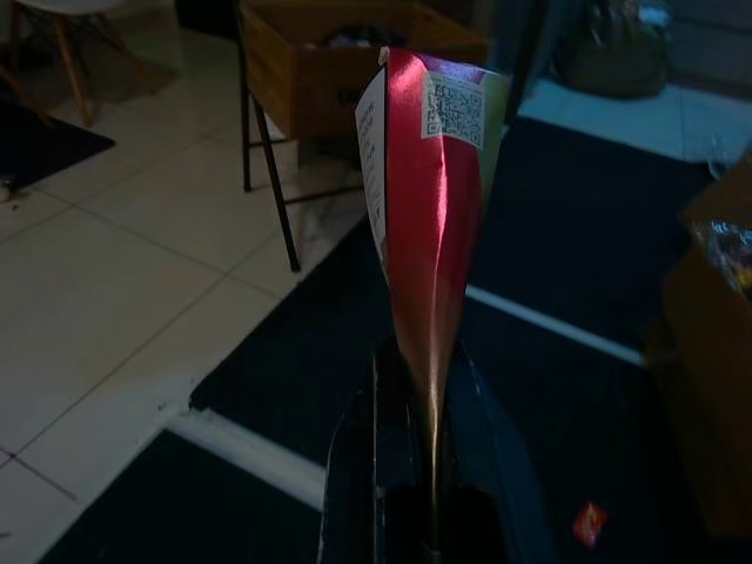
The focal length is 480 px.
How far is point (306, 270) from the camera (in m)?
1.248
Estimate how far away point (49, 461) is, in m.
0.883
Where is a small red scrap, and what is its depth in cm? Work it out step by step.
Pixel: (588, 522)
Edge pixels: (580, 540), (598, 505)
Size in pixels = sqrt((598 - 580)**2 + (540 - 505)**2) = 39 px
True size ~ 7.0 cm
Distance = focal length * true size / size in pixels = 480 * 7.0 / 39 = 86.2 cm
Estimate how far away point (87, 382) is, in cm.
99.6
